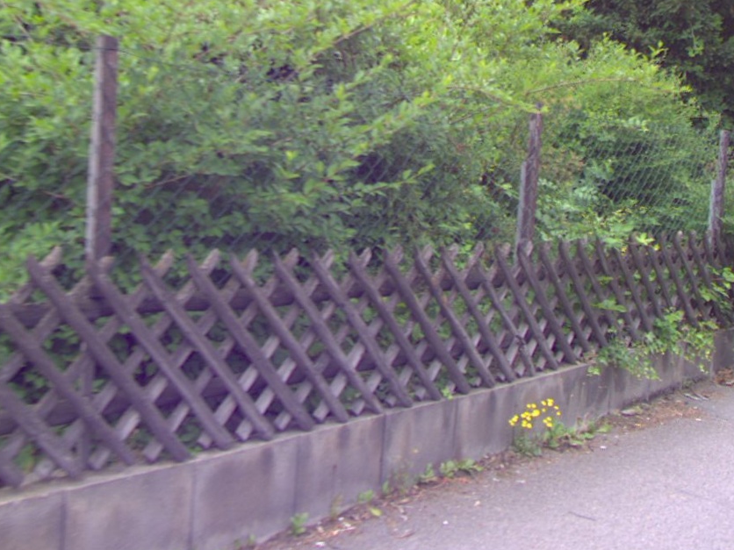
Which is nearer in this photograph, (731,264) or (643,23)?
(731,264)

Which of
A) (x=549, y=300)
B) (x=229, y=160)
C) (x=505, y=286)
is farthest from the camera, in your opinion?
(x=549, y=300)

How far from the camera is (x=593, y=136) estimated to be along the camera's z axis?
6.99 m

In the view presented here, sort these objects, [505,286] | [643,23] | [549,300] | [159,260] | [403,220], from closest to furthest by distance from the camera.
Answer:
[159,260]
[505,286]
[549,300]
[403,220]
[643,23]

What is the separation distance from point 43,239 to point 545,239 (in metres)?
3.44

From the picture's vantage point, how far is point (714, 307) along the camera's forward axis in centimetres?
638

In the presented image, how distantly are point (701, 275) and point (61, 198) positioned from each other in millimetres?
4409

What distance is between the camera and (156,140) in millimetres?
3282

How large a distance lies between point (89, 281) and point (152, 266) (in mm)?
240

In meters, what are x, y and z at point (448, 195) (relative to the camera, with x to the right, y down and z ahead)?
(0.47, -0.47, 5.30)

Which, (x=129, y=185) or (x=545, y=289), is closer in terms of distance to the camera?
(x=129, y=185)

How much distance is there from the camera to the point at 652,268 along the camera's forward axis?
600 cm

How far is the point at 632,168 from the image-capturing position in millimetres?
6965

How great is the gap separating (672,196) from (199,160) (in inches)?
187

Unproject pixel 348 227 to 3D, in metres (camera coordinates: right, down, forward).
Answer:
(-0.11, -0.25, 4.79)

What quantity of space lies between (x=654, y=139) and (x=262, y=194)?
448 cm

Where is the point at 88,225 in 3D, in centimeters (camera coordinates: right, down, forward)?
(-100, -16, 301)

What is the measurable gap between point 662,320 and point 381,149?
238cm

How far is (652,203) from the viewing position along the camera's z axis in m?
6.70

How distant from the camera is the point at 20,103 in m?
3.13

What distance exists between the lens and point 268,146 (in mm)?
3821

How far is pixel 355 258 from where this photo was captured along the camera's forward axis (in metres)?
3.98
